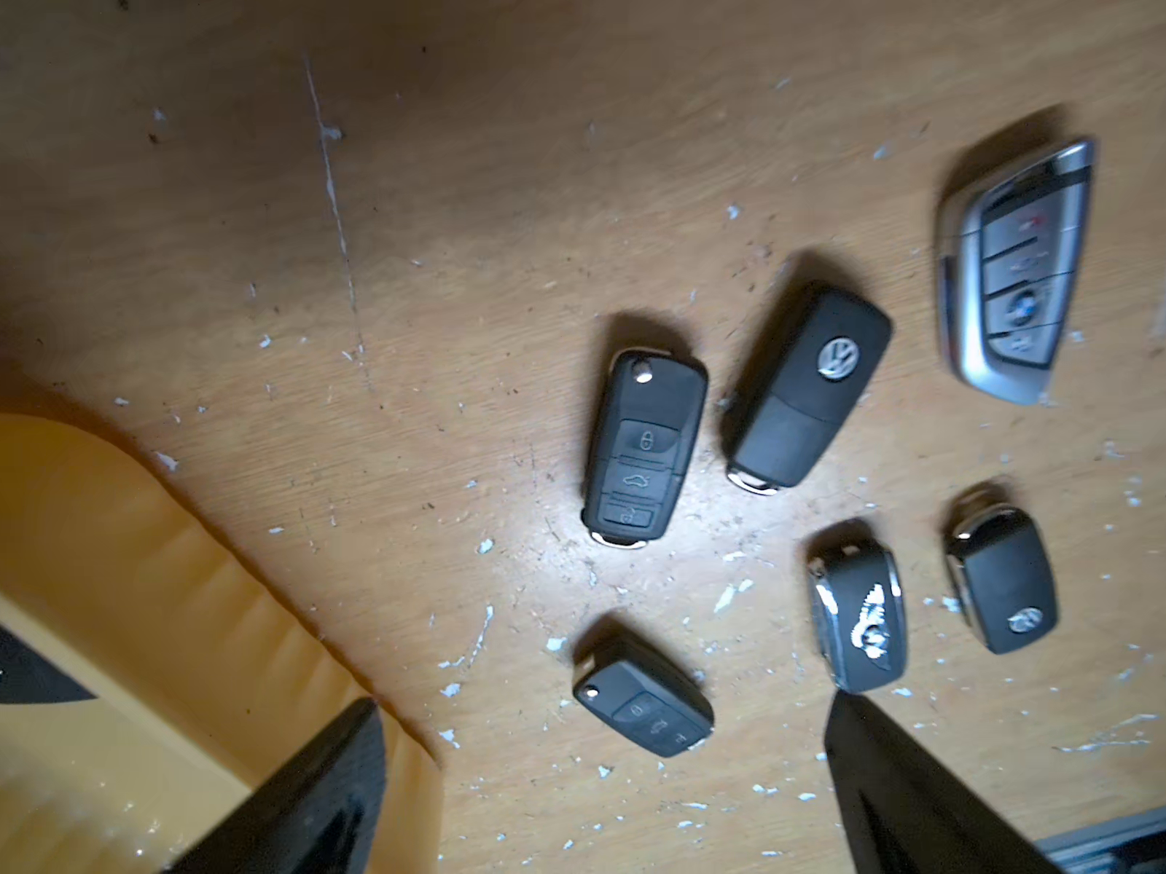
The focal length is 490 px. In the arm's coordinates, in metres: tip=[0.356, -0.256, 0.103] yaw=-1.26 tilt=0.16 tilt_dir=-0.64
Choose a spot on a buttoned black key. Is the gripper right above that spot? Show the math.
Buttoned black key: pixel (643, 446)
Going straight down, the gripper lands at: (566, 489)
Gap right in the picture: about 0.025 m
Gap up in the picture: about 0.021 m
Picture right, in the arm's axes = (cos(yaw), sin(yaw)) = (cos(-1.26), sin(-1.26)) = (0.306, -0.952)
Picture up, in the arm's axes = (-sin(yaw), cos(yaw)) = (0.952, 0.306)
Move = gap right * picture right + gap up * picture up = 0.025 * (0.306, -0.952) + 0.021 * (0.952, 0.306) = (0.028, -0.017) m
New position = tip + move = (0.356, -0.256) + (0.028, -0.017) = (0.384, -0.273) m
Distance to move = sqrt(0.028^2 + (-0.017)^2) = 0.033 m
Lined up (within 0.02 m)? 0.033 >= 0.02, so no
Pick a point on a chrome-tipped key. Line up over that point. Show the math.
Chrome-tipped key: pixel (1003, 580)
Going straight down, the gripper lands at: (566, 489)
Gap right in the picture: about 0.176 m
Gap up in the picture: about -0.042 m
Picture right, in the arm's axes = (cos(yaw), sin(yaw)) = (cos(-1.26), sin(-1.26)) = (0.306, -0.952)
Picture up, in the arm's axes = (-sin(yaw), cos(yaw)) = (0.952, 0.306)
Move = gap right * picture right + gap up * picture up = 0.176 * (0.306, -0.952) + (-0.042) * (0.952, 0.306) = (0.014, -0.180) m
New position = tip + move = (0.356, -0.256) + (0.014, -0.180) = (0.370, -0.436) m
Distance to move = sqrt(0.014^2 + (-0.180)^2) = 0.181 m
Lined up to begin with (within 0.02 m)? 0.181 >= 0.02, so no
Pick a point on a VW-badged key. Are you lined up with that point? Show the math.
VW-badged key: pixel (810, 390)
Going straight down, the gripper lands at: (566, 489)
Gap right in the picture: about 0.078 m
Gap up in the picture: about 0.038 m
Picture right, in the arm's axes = (cos(yaw), sin(yaw)) = (cos(-1.26), sin(-1.26)) = (0.306, -0.952)
Picture up, in the arm's axes = (-sin(yaw), cos(yaw)) = (0.952, 0.306)
Move = gap right * picture right + gap up * picture up = 0.078 * (0.306, -0.952) + 0.038 * (0.952, 0.306) = (0.060, -0.063) m
New position = tip + move = (0.356, -0.256) + (0.060, -0.063) = (0.416, -0.319) m
Distance to move = sqrt(0.060^2 + (-0.063)^2) = 0.087 m
Lined up (within 0.02 m)? 0.087 >= 0.02, so no
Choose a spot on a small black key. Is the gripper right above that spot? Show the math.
Small black key: pixel (639, 707)
Going straight down, the gripper lands at: (566, 489)
Gap right in the picture: about 0.026 m
Gap up in the picture: about -0.089 m
Picture right, in the arm's axes = (cos(yaw), sin(yaw)) = (cos(-1.26), sin(-1.26)) = (0.306, -0.952)
Picture up, in the arm's axes = (-sin(yaw), cos(yaw)) = (0.952, 0.306)
Move = gap right * picture right + gap up * picture up = 0.026 * (0.306, -0.952) + (-0.089) * (0.952, 0.306) = (-0.077, -0.052) m
New position = tip + move = (0.356, -0.256) + (-0.077, -0.052) = (0.279, -0.308) m
Distance to move = sqrt((-0.077)^2 + (-0.052)^2) = 0.093 m
Lined up (within 0.02 m)? 0.093 >= 0.02, so no
